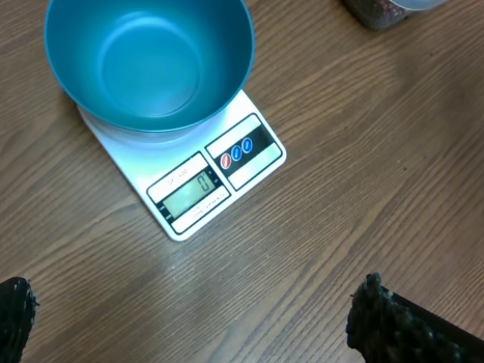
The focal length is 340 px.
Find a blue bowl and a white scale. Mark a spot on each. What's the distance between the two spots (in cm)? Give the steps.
Blue bowl: pixel (149, 48), depth ≈ 32.8 cm
White scale: pixel (191, 168), depth ≈ 33.3 cm
Offset in the image plane ≈ 12.4 cm
Depth offset = 33.3 - 32.8 = 0.5 cm
Total distance = sqrt(offset in the image plane^2 + depth offset^2) = sqrt(12.4^2 + 0.5^2) = 12.4 cm
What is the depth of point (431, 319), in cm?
6.9
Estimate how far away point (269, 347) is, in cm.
32.9
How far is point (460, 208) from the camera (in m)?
0.389
